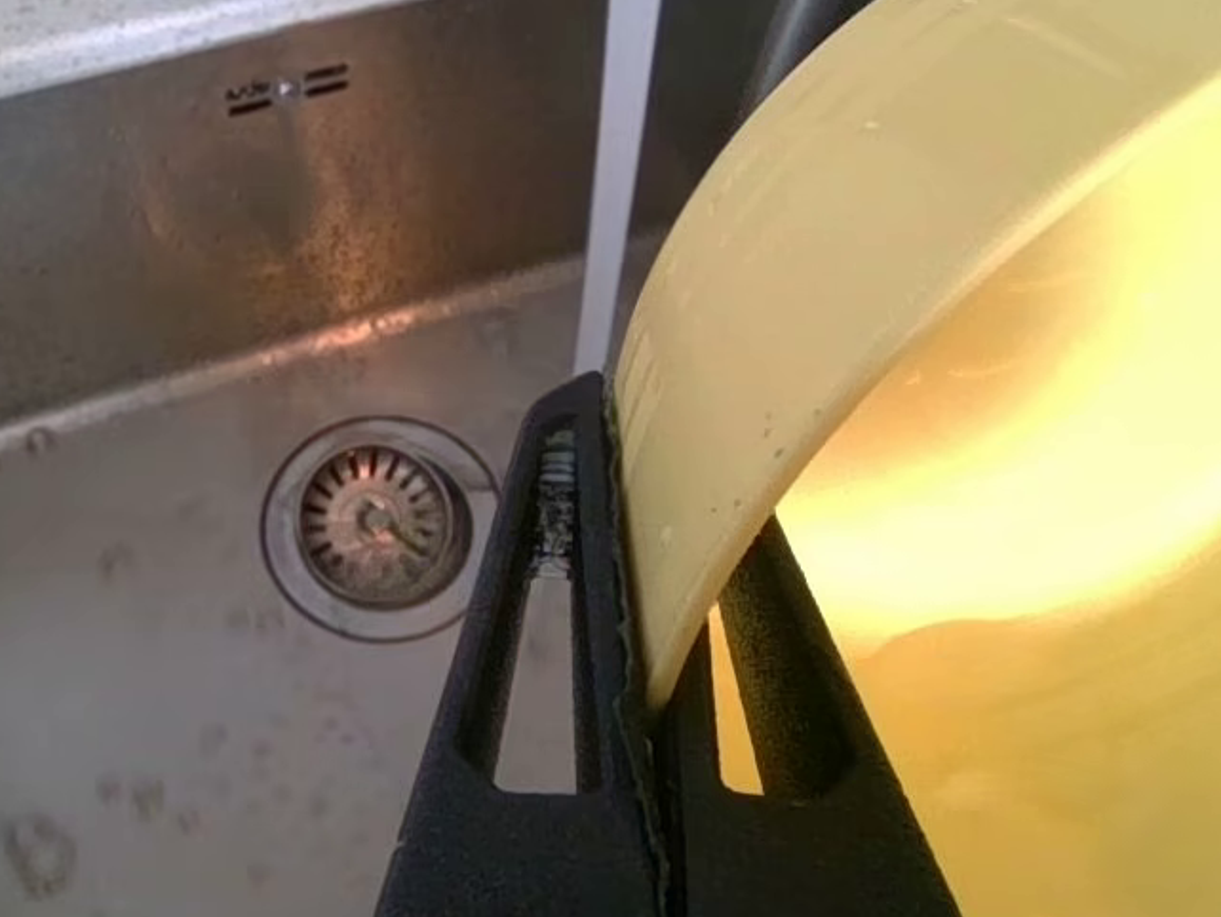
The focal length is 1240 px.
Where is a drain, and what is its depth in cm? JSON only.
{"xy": [377, 505], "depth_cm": 60.8}
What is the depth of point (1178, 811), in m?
0.16
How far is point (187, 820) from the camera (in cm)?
53.9
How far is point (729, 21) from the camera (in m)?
0.53
